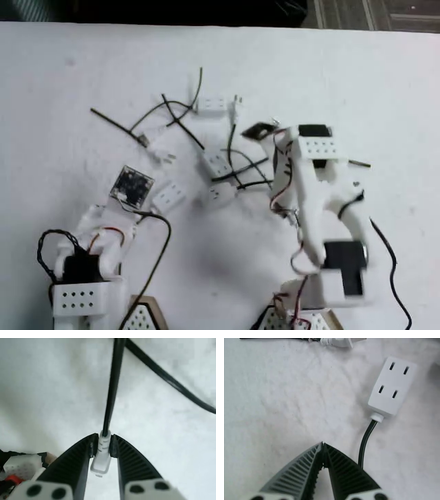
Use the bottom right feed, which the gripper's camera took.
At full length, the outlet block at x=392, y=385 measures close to 4 centimeters.
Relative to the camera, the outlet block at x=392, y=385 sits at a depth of 12 centimeters.
